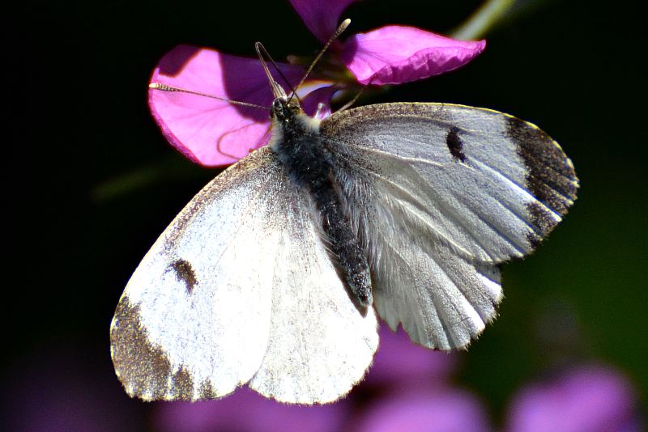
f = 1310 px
[INFO] nearer to lens (the white butterfly located at (338, 252) / pixel (44, 11)): the white butterfly located at (338, 252)
[INFO] estimated depth of pixel (414, 93): 14.4 centimetres
[INFO] viewer distance to pixel (46, 93): 15.1 centimetres
[INFO] camera-to-pixel (45, 102) distance: 15.1 centimetres
[INFO] the white butterfly located at (338, 252) distance from pixel (44, 11): 5.5 centimetres
